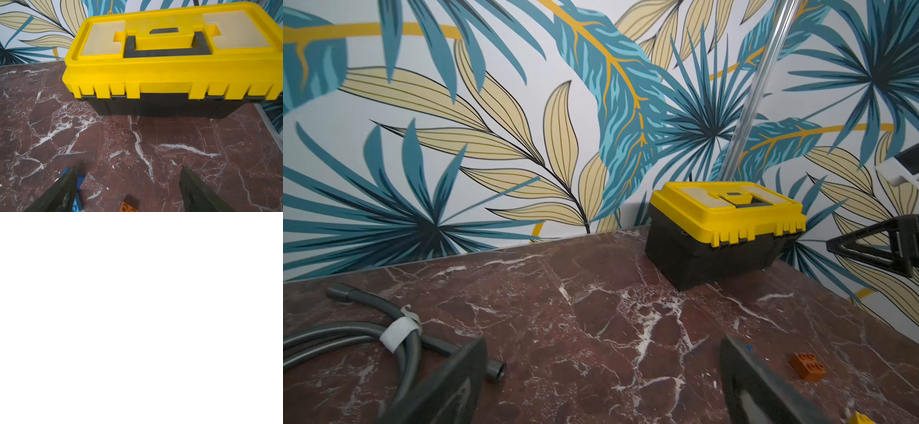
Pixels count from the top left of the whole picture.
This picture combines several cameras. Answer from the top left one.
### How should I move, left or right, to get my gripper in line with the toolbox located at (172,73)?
right

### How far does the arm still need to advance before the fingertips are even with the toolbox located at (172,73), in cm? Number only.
11.5

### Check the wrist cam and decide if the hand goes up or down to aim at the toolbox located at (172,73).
up

